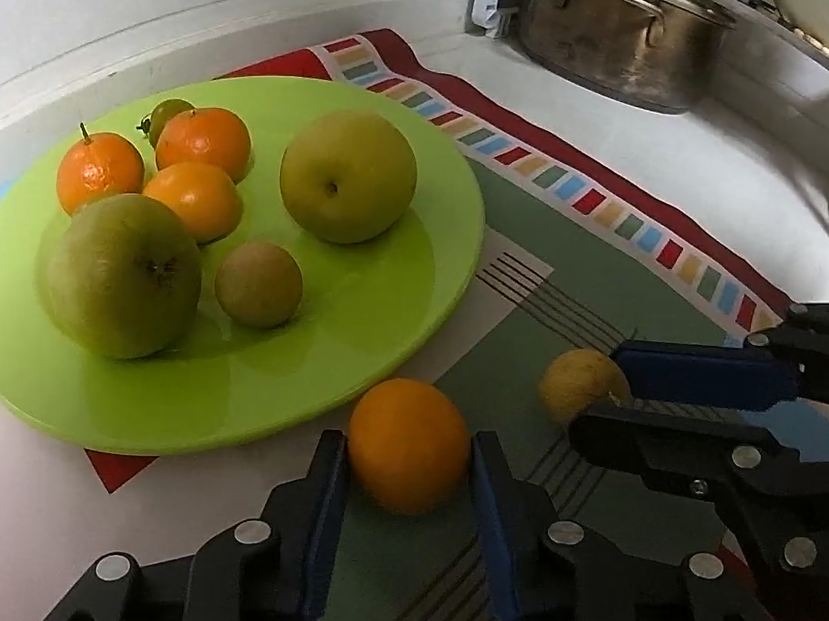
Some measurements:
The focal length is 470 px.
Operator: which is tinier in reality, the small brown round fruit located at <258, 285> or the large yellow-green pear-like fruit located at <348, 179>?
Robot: The small brown round fruit.
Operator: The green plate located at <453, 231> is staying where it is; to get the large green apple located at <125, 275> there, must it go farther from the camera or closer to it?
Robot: Farther.
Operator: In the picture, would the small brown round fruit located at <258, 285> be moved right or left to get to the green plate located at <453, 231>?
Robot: Right.
